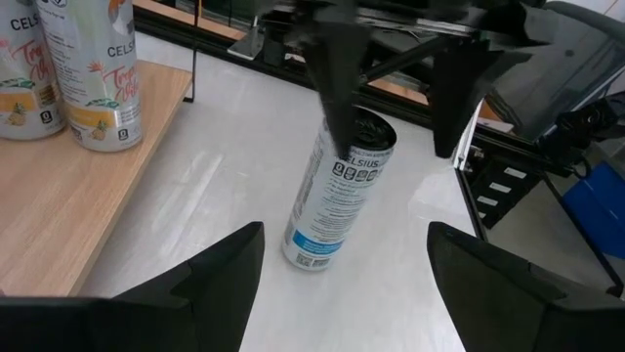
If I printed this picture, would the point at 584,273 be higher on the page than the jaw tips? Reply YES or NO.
NO.
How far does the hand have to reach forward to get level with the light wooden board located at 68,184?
I'd say 13.7 cm.
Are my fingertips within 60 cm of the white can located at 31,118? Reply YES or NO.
YES
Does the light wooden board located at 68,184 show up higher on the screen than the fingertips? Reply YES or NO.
YES.
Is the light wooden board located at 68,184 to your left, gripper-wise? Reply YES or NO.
YES
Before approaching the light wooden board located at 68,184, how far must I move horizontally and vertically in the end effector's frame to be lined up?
The gripper should go 20.8 cm left and 3.4 cm down.
